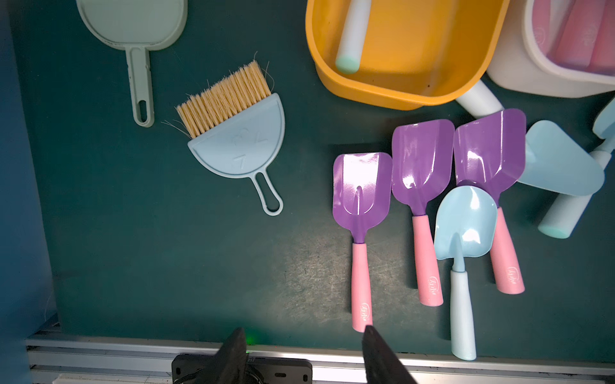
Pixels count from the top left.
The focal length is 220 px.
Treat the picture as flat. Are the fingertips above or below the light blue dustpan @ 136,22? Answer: below
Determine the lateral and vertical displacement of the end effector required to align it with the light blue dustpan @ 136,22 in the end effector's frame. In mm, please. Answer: 185 mm to the left and 148 mm up
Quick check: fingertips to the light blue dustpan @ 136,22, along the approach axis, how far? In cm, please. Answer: 23.4 cm
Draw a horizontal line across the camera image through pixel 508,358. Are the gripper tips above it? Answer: yes
